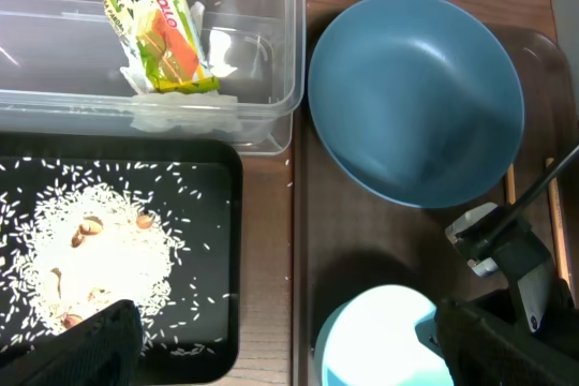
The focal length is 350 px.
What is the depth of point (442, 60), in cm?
35.3
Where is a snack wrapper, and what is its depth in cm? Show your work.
Pixel: (151, 23)
Edge pixels: (127, 54), (198, 33)
Size in pixels = √((198 - 127)² + (54 - 33)²) = 74 px
Real size ≈ 5.6 cm
Distance from the camera = focal length × real size / size in pixels = 350 × 5.6 / 74 = 26.5 cm
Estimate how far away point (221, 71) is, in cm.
33.5
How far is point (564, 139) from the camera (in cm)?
36.8
